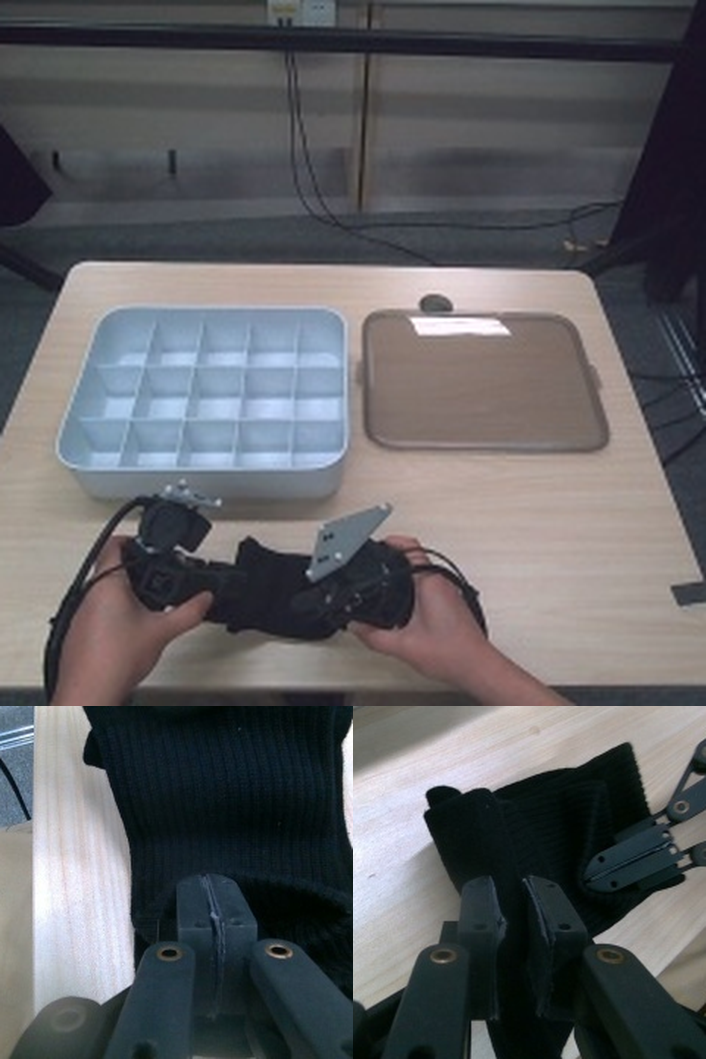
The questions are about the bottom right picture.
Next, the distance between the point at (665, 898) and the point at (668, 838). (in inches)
2.9 inches
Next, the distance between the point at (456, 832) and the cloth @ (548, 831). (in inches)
2.4 inches
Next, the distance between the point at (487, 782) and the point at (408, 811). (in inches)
1.8 inches
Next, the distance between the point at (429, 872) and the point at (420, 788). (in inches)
1.6 inches
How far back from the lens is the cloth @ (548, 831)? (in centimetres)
14.6 centimetres
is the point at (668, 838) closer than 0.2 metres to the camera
yes
